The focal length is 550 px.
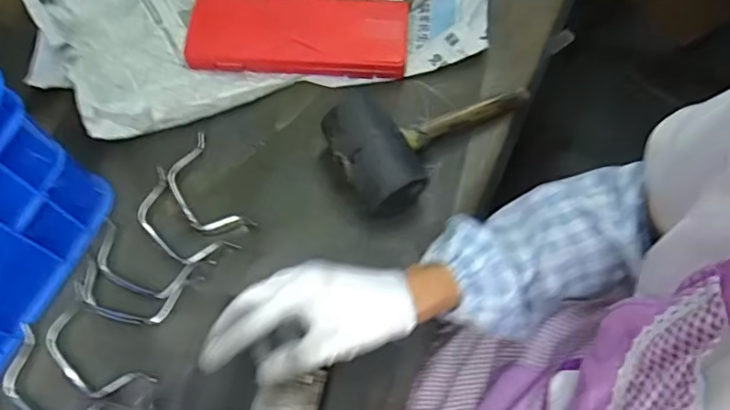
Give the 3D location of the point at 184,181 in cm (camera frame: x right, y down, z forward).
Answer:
(-19.0, -2.5, 58.2)

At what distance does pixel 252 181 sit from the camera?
578 mm

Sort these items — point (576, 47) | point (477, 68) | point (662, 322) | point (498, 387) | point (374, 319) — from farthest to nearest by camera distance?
point (576, 47), point (477, 68), point (498, 387), point (374, 319), point (662, 322)

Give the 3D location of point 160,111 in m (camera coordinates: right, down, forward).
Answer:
(-0.221, -0.101, 0.600)

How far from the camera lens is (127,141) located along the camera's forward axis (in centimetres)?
59.4

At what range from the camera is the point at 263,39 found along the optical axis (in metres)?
0.630

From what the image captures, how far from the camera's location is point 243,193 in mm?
571

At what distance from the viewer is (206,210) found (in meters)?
0.564

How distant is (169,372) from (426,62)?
0.435m

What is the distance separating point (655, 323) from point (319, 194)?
0.361m

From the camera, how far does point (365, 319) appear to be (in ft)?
1.266

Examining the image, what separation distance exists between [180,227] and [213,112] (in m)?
0.134

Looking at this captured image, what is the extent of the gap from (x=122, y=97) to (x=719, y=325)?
0.590 meters

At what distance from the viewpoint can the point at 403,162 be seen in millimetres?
528

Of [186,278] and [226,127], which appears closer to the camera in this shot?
[186,278]

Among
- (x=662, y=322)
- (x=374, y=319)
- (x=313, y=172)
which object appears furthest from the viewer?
(x=313, y=172)

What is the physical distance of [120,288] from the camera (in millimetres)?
539

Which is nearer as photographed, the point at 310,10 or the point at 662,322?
the point at 662,322

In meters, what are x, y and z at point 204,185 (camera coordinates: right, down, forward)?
(-0.168, -0.020, 0.579)

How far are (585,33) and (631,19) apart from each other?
0.398 feet

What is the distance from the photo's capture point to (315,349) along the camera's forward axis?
377 mm

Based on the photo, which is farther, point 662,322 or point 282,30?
point 282,30

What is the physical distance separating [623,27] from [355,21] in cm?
118.0
